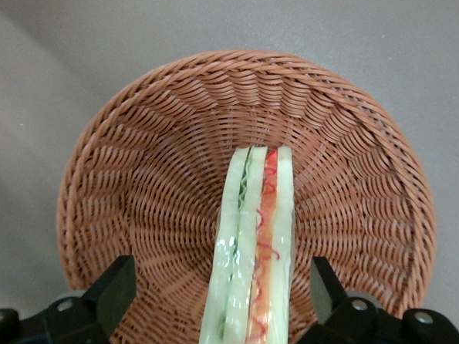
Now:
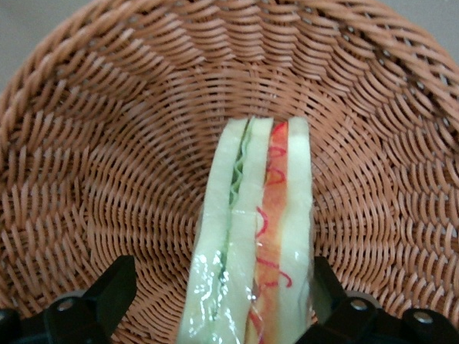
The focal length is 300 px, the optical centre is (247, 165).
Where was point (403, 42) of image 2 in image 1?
[352, 98]
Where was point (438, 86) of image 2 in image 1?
[375, 127]
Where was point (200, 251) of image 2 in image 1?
[220, 238]
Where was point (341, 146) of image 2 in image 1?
[317, 165]
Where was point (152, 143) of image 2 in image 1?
[179, 165]
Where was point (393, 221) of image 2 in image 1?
[358, 219]
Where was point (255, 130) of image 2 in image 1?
[255, 156]
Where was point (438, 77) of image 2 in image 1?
[377, 121]
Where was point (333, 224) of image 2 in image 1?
[313, 221]
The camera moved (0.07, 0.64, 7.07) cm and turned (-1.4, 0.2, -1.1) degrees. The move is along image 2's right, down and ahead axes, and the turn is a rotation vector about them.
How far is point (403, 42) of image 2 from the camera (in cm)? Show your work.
In image 1: (352, 98)
Lens distortion: small
Without the rotation = (352, 98) rotated by (1.4, -0.2, 1.1) degrees = (353, 92)
Shift in x = 353 - 403 = -50 px
Pixels from centre = 353 - 247 = 106 px
Depth = (focal length * move right - pixels from centre * move ahead) / shift = (300 * 0.07 - 106 * 7.07) / (-50) = (21 - 749.42) / (-50) = -728.42 / (-50) = 14.6 cm
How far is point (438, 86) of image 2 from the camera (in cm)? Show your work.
In image 1: (375, 127)
Lens distortion: small
Without the rotation = (375, 127) rotated by (1.4, -0.2, 1.1) degrees = (375, 122)
Shift in x = 375 - 438 = -63 px
Pixels from centre = 375 - 247 = 128 px
Depth = (focal length * move right - pixels from centre * move ahead) / shift = (300 * 0.07 - 128 * 7.07) / (-63) = (21 - 904.96) / (-63) = -883.96 / (-63) = 14.0 cm
